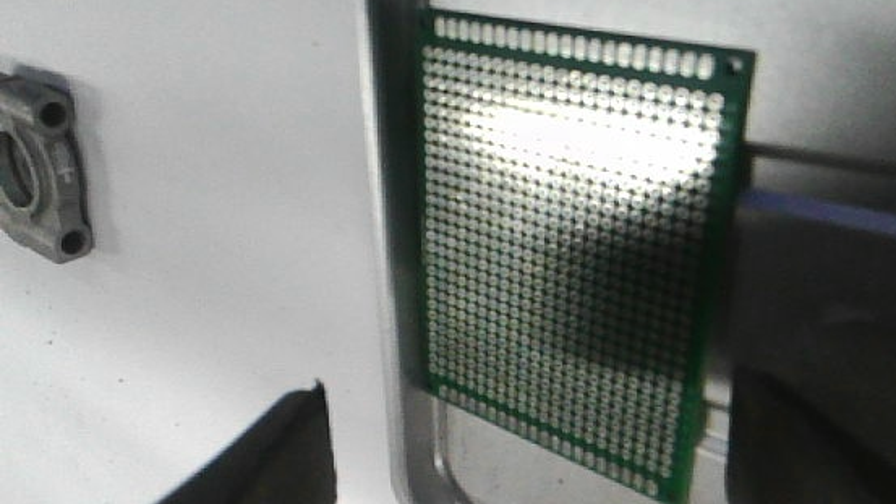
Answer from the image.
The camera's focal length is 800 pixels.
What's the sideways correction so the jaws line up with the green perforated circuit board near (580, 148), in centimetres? right 0.8
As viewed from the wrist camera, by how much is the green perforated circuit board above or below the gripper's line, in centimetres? up 3.7
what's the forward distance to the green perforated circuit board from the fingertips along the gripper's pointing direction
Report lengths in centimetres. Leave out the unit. 2.7
